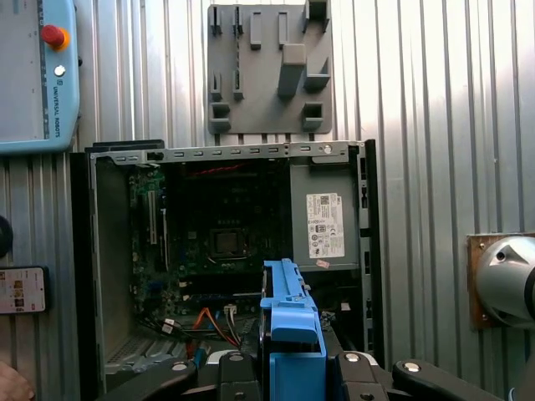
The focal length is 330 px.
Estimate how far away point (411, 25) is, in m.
0.562
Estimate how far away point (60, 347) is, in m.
0.550
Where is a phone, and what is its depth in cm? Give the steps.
Pixel: (22, 284)
Opposite edges: (24, 266), (24, 312)
Span in the image = 312 - 266 = 46 px
Physical span ≈ 7.5 cm
Depth = focal length × physical span / span in the image = 330 × 7.5 / 46 = 53.8 cm
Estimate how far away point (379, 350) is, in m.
0.389
